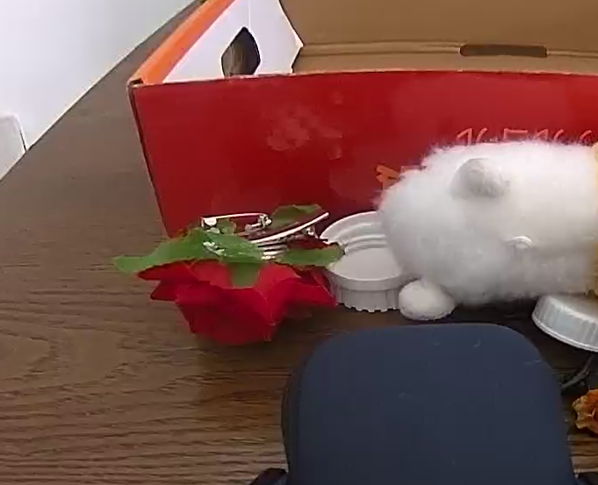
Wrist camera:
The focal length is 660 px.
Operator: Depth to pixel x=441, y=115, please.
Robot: 22.2 centimetres
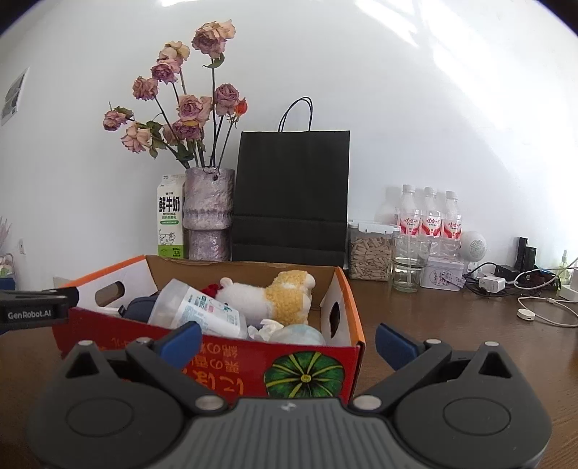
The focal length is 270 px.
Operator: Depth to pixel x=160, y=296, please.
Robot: 21.8 centimetres
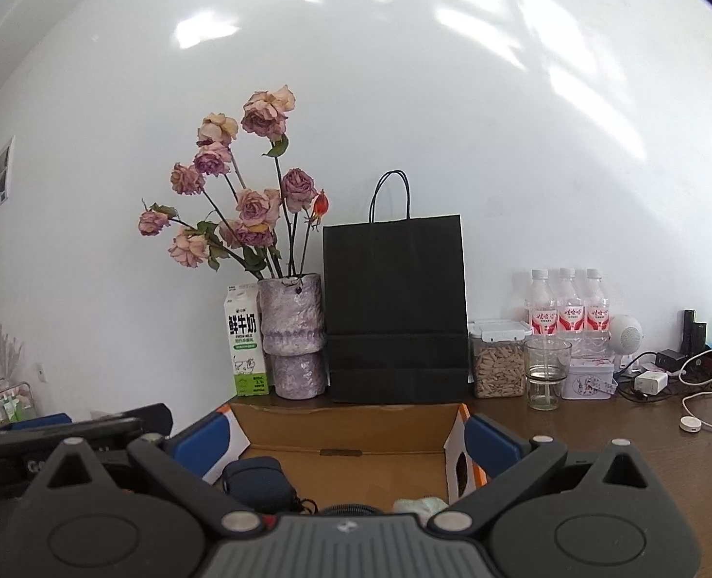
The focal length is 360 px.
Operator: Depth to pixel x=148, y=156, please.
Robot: 86.6 centimetres
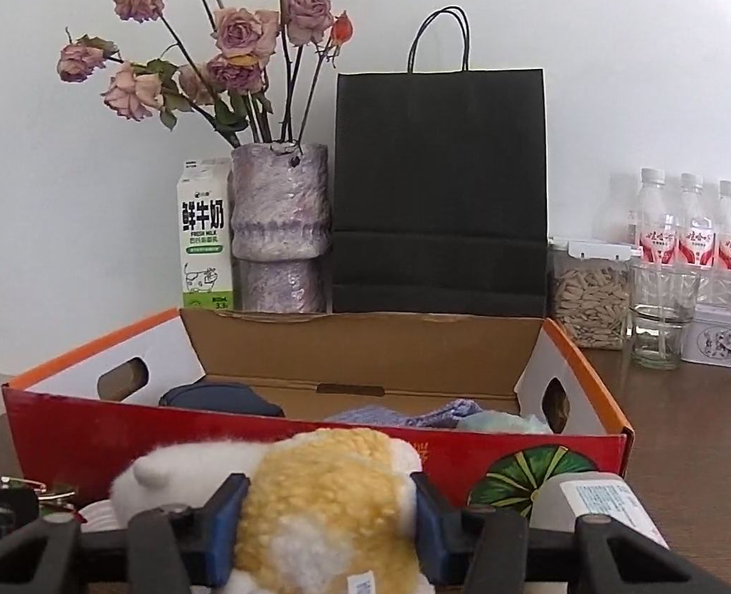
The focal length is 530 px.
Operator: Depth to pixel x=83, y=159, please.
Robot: 83.9 centimetres
